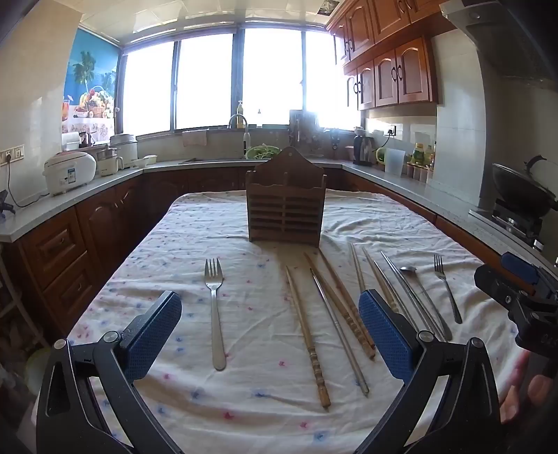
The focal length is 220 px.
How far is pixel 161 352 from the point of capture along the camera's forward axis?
0.605 feet

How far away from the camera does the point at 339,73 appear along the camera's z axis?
5.418 ft

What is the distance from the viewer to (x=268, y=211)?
0.407m

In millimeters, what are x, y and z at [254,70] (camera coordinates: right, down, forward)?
(-144, -1590, 1727)

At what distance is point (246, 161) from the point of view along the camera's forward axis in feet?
4.540

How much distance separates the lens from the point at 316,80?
1787mm

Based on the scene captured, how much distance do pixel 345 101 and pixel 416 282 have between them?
2.012 metres

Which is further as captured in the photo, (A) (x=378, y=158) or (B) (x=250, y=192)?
(A) (x=378, y=158)

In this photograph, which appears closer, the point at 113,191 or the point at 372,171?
the point at 113,191

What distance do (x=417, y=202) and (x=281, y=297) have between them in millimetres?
694

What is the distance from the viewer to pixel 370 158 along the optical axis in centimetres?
144.2

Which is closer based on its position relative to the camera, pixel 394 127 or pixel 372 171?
pixel 372 171

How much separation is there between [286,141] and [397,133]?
3.256ft

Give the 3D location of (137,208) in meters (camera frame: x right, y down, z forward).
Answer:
(-0.910, -0.142, 1.294)

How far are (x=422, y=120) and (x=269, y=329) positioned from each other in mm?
1638

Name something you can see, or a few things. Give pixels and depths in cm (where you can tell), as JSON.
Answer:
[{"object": "cloth-covered counter", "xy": [244, 217]}, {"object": "wooden chopsticks", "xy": [307, 335], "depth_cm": 21.7}, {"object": "slatted wooden utensil holder", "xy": [286, 210], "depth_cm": 40.0}]

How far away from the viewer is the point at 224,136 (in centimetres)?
178.9

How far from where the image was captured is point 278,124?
1910mm
